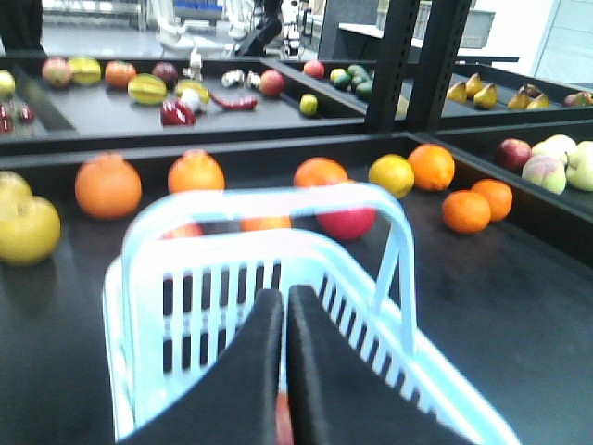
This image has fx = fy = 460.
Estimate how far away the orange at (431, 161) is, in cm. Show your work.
Actual size ≈ 9.4 cm
Endpoints: (431, 144), (431, 190)
Apparent size = 190 − 144 = 46 px
Depth = focal length × actual size ÷ apparent size = 460 × 9.4 ÷ 46 = 94.0 cm
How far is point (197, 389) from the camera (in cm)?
7.1
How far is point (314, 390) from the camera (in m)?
0.072
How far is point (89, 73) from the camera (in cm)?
136.4
